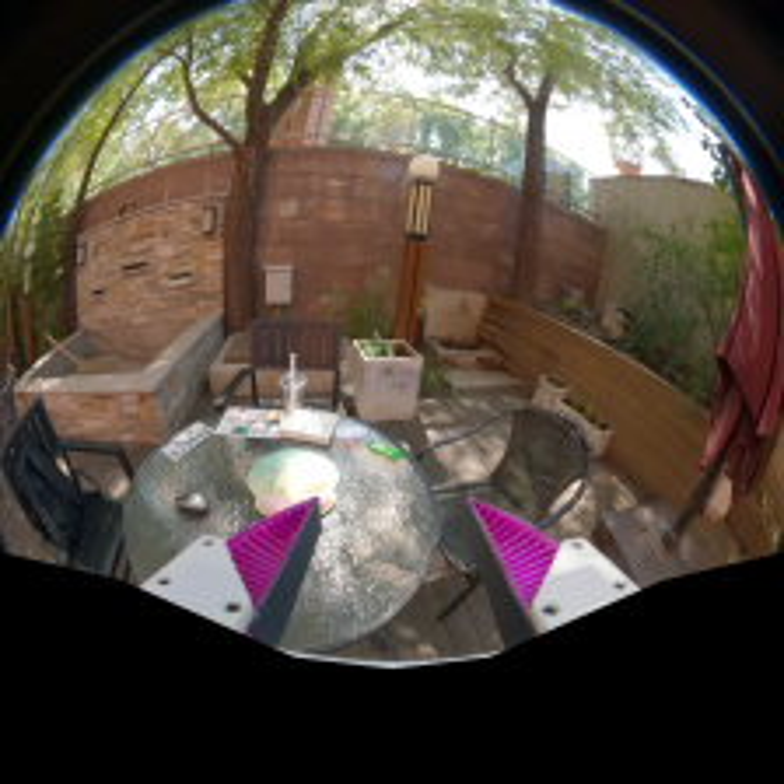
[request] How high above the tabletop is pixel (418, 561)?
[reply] 0.0 centimeters.
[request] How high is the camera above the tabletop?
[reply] 53.7 centimeters.
